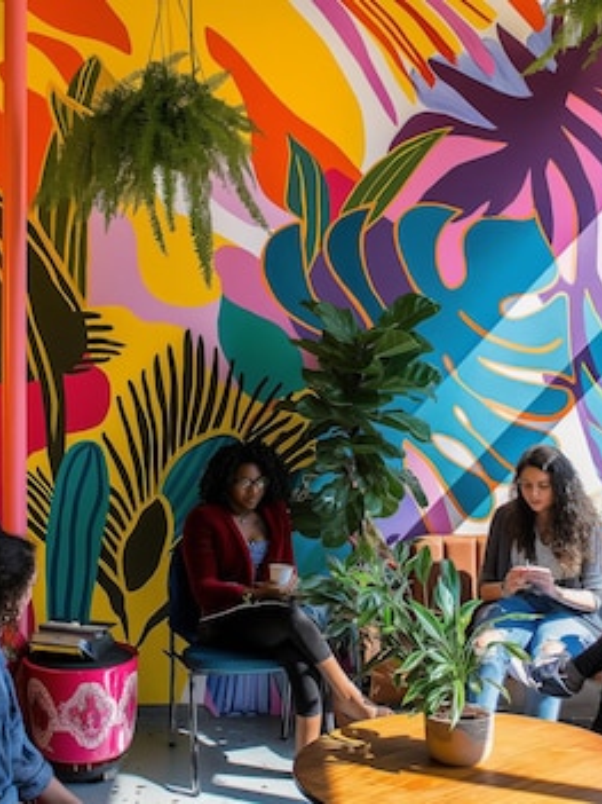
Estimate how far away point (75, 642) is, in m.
4.359
